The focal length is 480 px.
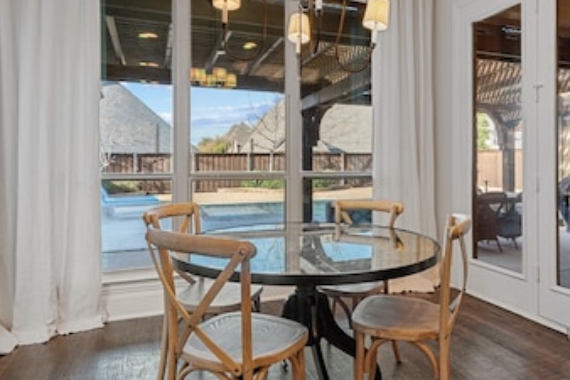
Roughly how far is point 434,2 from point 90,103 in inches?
119

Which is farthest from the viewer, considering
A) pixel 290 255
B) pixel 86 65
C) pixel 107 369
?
pixel 86 65

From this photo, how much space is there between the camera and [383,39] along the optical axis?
397cm

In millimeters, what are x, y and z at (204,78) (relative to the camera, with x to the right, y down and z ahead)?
(-620, -893, 3793)

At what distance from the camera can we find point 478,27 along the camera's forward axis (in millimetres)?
3725

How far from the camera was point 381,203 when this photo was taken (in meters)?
2.94

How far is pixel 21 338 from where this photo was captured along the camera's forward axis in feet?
10.3

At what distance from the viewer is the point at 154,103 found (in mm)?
3708

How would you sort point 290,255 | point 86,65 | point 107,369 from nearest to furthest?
point 290,255
point 107,369
point 86,65

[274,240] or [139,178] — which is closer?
[274,240]

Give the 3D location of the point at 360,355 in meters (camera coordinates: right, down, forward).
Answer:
(0.31, 0.66, 1.96)

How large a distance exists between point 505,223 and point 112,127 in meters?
3.06

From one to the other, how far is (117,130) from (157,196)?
0.57 metres

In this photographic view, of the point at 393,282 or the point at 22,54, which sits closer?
the point at 22,54

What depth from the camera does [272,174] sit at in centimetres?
400

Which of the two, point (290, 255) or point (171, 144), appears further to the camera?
point (171, 144)

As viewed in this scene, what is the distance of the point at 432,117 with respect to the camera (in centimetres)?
418

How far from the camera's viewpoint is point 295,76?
3963 millimetres

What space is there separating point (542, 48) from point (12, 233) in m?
3.67

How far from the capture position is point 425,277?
4.12m

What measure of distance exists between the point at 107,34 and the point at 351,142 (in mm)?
2144

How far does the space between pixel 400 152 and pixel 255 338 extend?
259 cm

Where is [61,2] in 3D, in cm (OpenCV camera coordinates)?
(-146, -125, 321)
